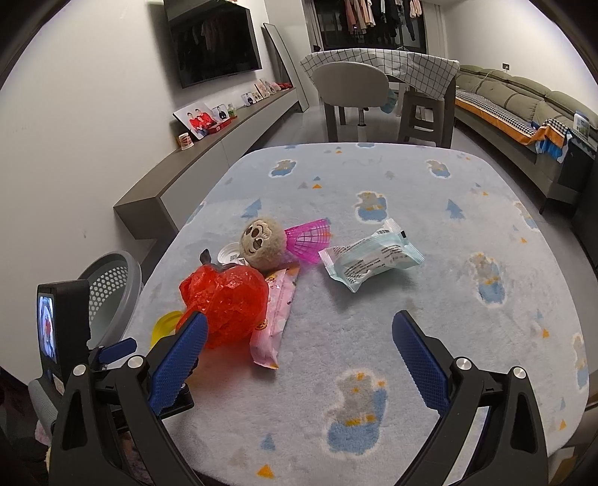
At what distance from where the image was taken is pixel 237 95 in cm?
163.3

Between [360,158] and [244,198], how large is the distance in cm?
27.4

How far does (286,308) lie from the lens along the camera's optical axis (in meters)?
0.239

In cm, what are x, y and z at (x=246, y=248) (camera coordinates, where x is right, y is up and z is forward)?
(-6.6, 0.8, 27.8)

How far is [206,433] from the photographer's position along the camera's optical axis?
0.530ft

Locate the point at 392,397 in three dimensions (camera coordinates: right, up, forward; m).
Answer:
(0.084, -0.130, 0.168)

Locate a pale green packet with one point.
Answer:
[370,258]

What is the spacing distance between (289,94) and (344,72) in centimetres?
183.3

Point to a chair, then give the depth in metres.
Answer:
(351, 90), 0.814 metres

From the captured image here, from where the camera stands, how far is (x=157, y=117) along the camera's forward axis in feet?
2.937

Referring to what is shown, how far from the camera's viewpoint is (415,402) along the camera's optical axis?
15.9cm

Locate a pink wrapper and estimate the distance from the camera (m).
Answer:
(275, 318), 0.224 m

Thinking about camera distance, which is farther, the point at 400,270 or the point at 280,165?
the point at 280,165

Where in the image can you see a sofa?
(523, 108)

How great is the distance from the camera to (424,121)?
1364 millimetres

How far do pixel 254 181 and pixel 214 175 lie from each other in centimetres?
68.0

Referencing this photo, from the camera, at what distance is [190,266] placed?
0.324 metres

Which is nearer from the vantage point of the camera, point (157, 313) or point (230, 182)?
point (157, 313)

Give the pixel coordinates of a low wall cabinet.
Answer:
(209,157)

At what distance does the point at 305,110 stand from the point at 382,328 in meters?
3.398

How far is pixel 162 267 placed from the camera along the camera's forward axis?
33.3 cm

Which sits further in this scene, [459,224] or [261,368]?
[459,224]
